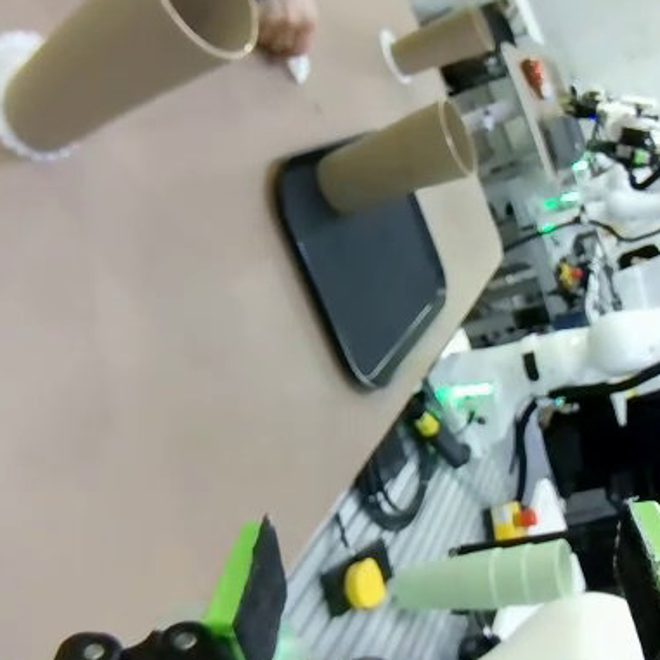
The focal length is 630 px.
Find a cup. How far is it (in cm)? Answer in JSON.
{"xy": [427, 149], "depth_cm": 61.1}
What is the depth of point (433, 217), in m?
0.982
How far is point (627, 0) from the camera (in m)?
4.242
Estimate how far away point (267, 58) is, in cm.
64.7
